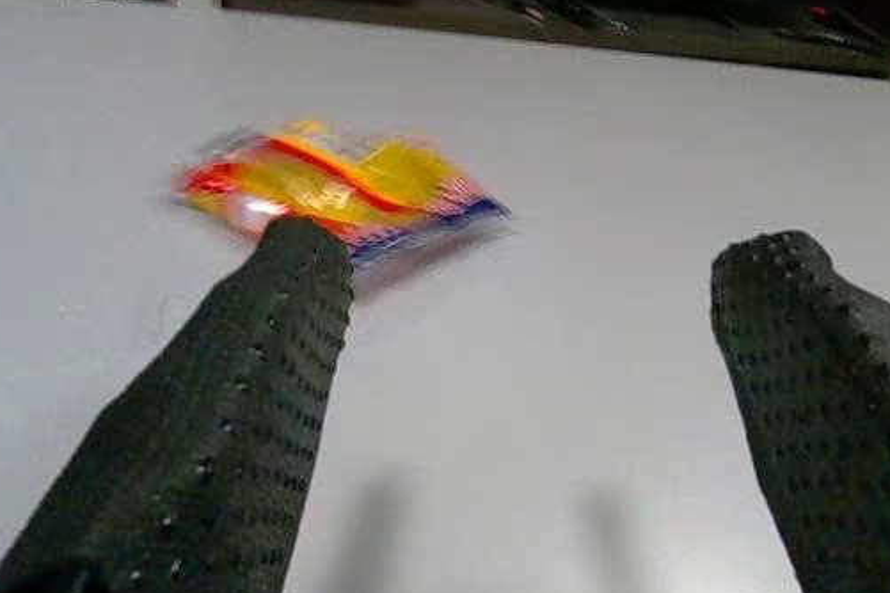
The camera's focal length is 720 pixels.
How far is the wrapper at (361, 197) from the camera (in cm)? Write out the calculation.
True size ≈ 12.9 cm
Edges: (190, 166), (475, 218)
Apparent size = √((475 − 190)² + (218 − 166)²) = 290 px
Distance from the camera = focal length × true size / apparent size = 720 × 12.9 / 290 = 32.0 cm
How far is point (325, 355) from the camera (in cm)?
9.1
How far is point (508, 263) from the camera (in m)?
0.315
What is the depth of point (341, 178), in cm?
31.4
